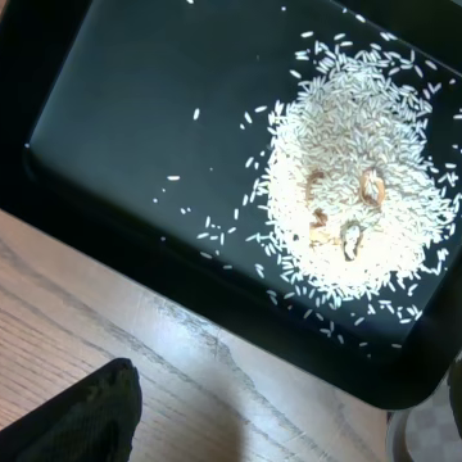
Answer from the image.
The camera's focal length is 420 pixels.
Aiming the tool tip at the shallow black tray at x=64, y=155 without moving forward requires 131 millimetres to the left and 6 millimetres up.
From the viewpoint of this photo, the shallow black tray at x=64, y=155 is 240 millimetres away.
